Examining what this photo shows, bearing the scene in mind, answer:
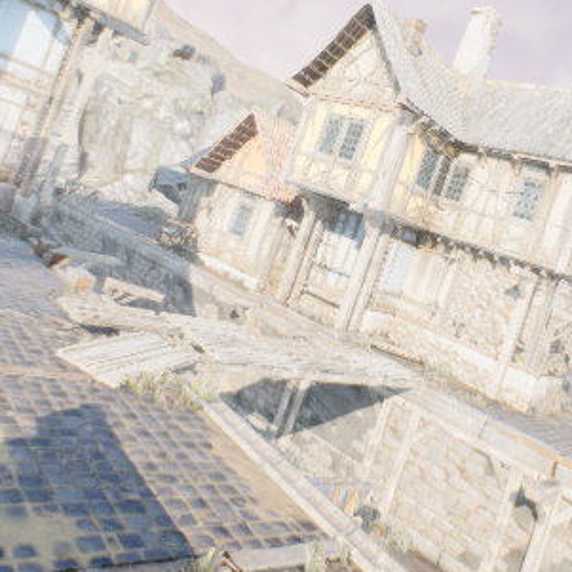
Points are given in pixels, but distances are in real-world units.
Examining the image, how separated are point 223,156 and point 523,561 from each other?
56.2 feet

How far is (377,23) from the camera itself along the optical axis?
16773 millimetres

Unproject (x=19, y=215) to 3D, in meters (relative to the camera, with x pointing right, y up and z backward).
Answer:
(-7.96, 2.30, -19.50)

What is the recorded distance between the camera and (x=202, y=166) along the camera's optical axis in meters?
24.4

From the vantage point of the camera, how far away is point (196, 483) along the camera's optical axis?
23.5 feet

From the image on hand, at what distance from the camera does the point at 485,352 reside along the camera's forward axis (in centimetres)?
1809

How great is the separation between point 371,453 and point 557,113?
38.4 feet

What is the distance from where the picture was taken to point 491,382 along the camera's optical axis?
17.4 m

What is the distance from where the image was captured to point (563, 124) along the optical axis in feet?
57.1

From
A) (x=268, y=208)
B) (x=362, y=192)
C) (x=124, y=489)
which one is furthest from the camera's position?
(x=268, y=208)

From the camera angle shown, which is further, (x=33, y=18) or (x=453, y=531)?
(x=33, y=18)

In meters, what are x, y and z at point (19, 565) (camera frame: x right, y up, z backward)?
(-1.91, -2.00, -5.11)

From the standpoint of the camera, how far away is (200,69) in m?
60.3

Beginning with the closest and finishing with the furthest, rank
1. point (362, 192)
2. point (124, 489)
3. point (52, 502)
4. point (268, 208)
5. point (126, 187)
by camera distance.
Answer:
point (52, 502) < point (124, 489) < point (362, 192) < point (268, 208) < point (126, 187)

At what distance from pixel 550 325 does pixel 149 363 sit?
11772 mm

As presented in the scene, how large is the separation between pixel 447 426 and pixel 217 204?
45.1 feet

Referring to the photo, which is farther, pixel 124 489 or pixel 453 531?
pixel 453 531

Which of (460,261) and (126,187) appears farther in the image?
(126,187)

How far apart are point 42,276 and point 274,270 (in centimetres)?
1014

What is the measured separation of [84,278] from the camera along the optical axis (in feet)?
44.2

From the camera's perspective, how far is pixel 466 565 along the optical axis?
14.1 meters

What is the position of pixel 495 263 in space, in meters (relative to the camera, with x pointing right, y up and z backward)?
(6.51, 0.75, -18.24)

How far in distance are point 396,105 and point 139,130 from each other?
39.9 m
